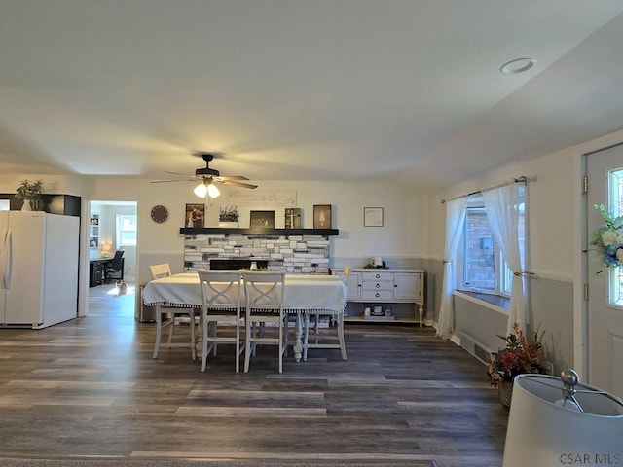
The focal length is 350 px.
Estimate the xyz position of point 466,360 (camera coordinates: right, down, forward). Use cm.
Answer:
(166, 136, 379)

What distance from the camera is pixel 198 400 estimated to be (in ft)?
9.16

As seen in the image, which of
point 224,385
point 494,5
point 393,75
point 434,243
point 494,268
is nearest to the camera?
point 494,5

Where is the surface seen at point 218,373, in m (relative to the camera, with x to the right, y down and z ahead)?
(-0.88, 1.33, 3.38)

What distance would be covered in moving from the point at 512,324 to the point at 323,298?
1.71m

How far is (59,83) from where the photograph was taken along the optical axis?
2.15 metres

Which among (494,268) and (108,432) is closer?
(108,432)

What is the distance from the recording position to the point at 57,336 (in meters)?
4.53

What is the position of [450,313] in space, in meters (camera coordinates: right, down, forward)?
(1.80, 1.04, 4.61)

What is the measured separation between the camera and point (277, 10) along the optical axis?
1.44 metres

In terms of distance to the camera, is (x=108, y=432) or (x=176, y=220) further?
(x=176, y=220)

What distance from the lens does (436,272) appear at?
521cm

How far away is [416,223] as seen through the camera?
18.6ft

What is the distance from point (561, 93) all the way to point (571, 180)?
0.78 m

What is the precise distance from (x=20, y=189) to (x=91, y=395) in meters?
3.70

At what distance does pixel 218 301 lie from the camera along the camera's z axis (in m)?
3.57

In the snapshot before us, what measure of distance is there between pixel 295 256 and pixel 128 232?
7168mm

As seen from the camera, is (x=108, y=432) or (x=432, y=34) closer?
(x=432, y=34)

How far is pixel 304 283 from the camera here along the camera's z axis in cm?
372

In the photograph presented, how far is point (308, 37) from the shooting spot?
163 centimetres

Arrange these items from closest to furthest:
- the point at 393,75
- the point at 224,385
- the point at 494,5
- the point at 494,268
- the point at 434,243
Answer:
the point at 494,5 → the point at 393,75 → the point at 224,385 → the point at 494,268 → the point at 434,243

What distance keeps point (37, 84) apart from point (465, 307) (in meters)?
4.52

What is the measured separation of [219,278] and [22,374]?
197 centimetres
